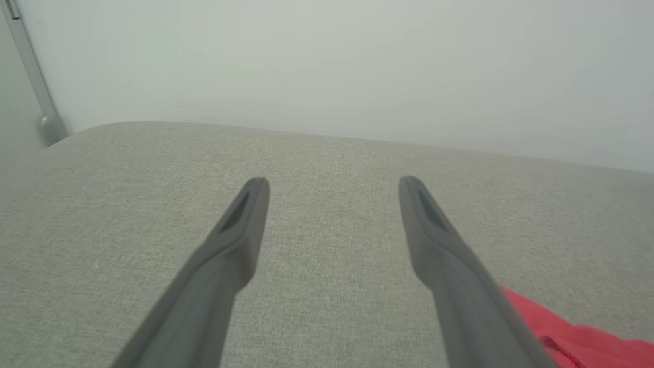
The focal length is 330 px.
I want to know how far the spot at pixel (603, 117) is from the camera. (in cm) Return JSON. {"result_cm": 56.3}
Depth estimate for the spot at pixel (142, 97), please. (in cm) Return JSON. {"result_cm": 68.2}
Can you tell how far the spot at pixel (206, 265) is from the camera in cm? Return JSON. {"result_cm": 7.3}
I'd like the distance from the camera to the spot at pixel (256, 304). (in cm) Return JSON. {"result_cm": 22.5}
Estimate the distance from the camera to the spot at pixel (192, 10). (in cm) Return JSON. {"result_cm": 56.6}
